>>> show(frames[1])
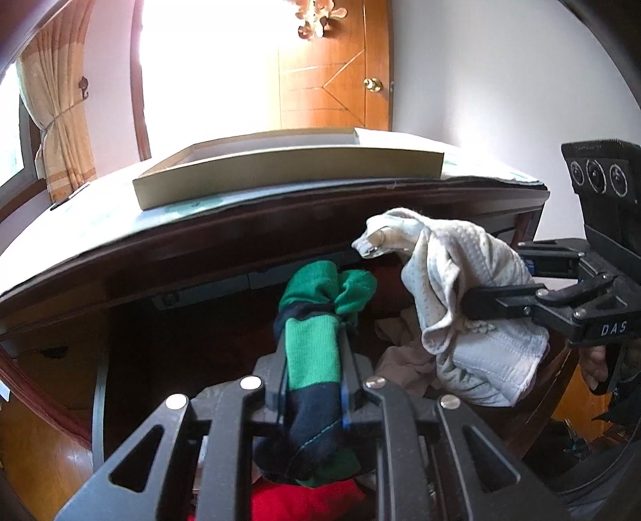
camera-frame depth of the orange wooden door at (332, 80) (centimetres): 83
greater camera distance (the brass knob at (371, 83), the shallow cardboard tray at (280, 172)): brass knob
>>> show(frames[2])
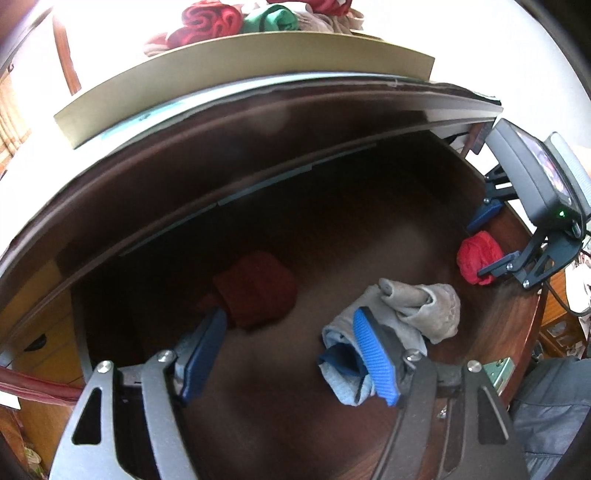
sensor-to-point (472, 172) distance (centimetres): 19
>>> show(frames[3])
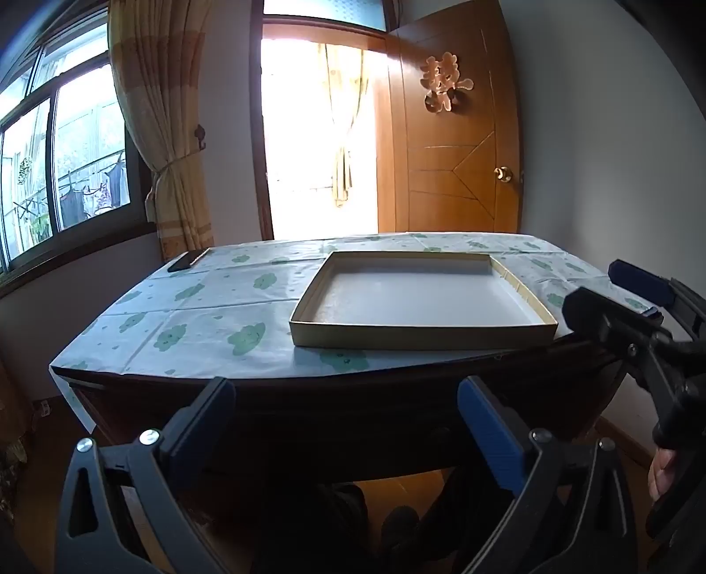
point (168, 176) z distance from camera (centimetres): 78
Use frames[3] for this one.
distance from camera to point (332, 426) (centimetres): 23
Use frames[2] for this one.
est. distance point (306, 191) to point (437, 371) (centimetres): 27
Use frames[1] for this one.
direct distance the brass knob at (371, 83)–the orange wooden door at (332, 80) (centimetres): 22
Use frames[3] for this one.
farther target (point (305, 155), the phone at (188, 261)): point (305, 155)
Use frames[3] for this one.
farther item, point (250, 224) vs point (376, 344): point (250, 224)
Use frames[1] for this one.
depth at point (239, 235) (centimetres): 16
